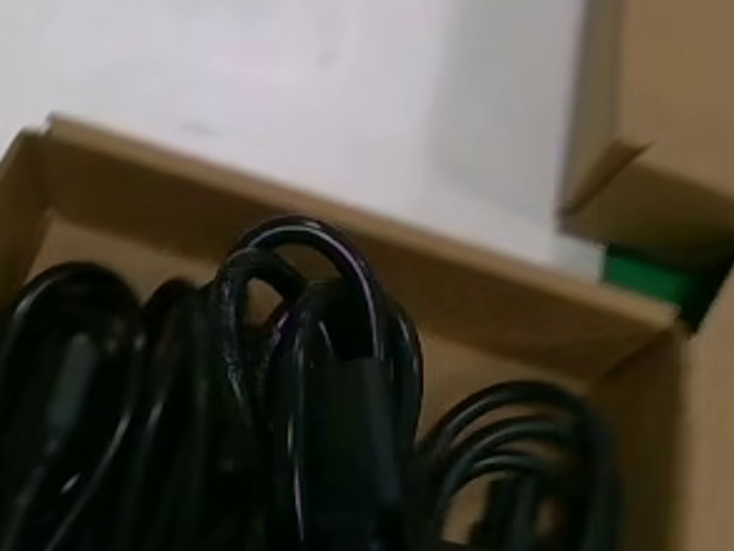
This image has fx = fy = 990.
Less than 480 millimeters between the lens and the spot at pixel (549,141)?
yes

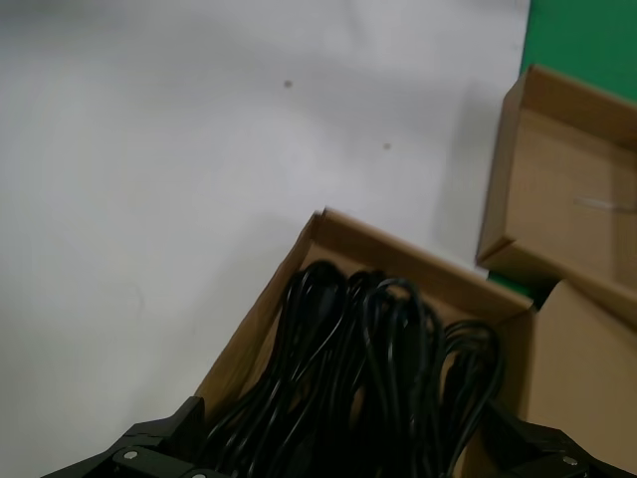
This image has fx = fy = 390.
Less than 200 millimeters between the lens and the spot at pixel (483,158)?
no

